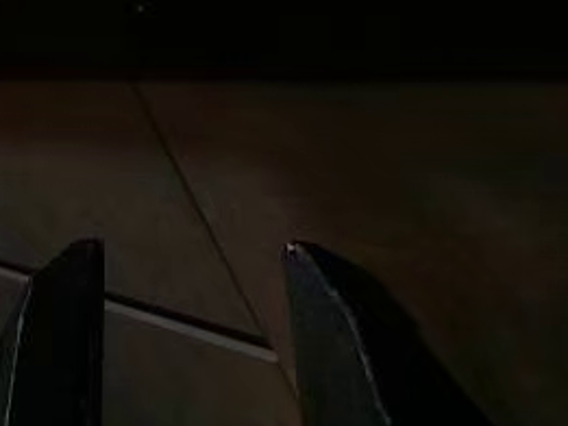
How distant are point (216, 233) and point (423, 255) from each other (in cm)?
12.0

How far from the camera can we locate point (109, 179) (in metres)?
0.468

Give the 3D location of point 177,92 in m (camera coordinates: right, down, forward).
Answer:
(-0.047, -0.054, 0.384)

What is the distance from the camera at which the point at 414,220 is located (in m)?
0.348

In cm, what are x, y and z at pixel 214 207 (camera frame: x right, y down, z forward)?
(-3.5, -0.3, 42.8)

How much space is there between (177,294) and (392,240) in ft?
0.597

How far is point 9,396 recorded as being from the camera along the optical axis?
74 mm

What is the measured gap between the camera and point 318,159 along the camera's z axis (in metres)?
0.357

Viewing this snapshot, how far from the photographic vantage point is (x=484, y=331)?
372mm

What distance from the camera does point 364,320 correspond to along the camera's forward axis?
92 mm

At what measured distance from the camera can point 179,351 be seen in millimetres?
565

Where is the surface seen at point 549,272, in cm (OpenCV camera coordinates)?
(8.9, 2.0, 32.7)

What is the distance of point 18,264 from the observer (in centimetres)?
63.7

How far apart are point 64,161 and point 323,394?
1.358 ft

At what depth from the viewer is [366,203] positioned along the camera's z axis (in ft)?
1.178
